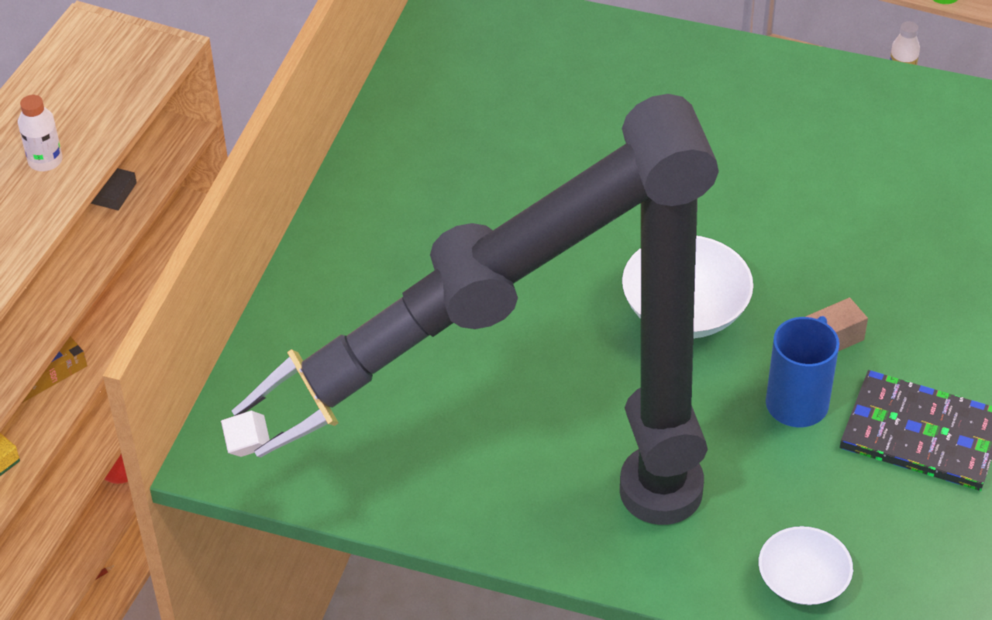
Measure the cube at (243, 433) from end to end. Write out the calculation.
Real size ≈ 4.5 cm
Edge pixels: (224, 438), (267, 428)
Size in pixels = √((267 - 224)² + (438 - 428)²) = 44 px
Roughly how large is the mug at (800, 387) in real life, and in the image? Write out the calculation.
Real size ≈ 13.4 cm
Edge pixels: (795, 427), (809, 317)
Size in pixels = √((809 - 795)² + (427 - 317)²) = 111 px
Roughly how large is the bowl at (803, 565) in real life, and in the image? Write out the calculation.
Real size ≈ 10.3 cm
Edge pixels: (759, 565), (852, 565)
Size in pixels = 852 - 759 = 93 px
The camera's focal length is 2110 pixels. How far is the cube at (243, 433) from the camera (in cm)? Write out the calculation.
Depth = focal length × real size / size in pixels = 2110 × 4.5 / 44 = 215.8 cm
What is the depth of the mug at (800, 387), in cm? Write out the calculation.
Depth = focal length × real size / size in pixels = 2110 × 13.4 / 111 = 254.7 cm
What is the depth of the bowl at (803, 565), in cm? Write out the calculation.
Depth = focal length × real size / size in pixels = 2110 × 10.3 / 93 = 233.7 cm
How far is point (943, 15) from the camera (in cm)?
348.3
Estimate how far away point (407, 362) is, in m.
2.608
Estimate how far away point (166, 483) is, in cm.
249.0
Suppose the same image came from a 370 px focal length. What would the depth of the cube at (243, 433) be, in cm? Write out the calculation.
Depth = focal length × real size / size in pixels = 370 × 4.5 / 44 = 37.8 cm
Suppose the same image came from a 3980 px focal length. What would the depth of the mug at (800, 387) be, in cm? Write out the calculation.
Depth = focal length × real size / size in pixels = 3980 × 13.4 / 111 = 480.5 cm
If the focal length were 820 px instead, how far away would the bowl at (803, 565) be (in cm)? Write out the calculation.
Depth = focal length × real size / size in pixels = 820 × 10.3 / 93 = 90.8 cm
